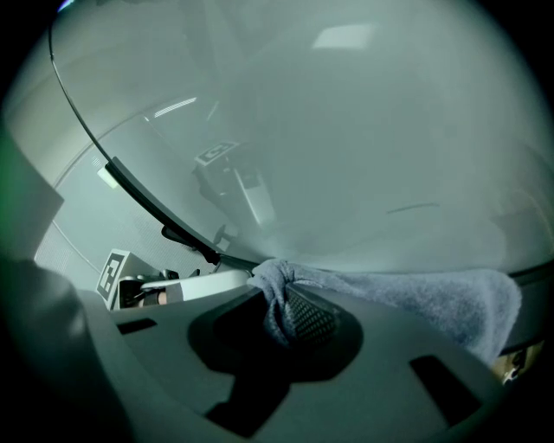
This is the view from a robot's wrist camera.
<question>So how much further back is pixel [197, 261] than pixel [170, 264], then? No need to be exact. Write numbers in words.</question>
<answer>Eighteen centimetres</answer>
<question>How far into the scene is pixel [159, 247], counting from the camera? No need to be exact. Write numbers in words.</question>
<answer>Ninety-four centimetres</answer>
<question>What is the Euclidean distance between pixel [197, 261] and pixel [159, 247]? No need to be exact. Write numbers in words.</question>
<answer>Forty centimetres</answer>
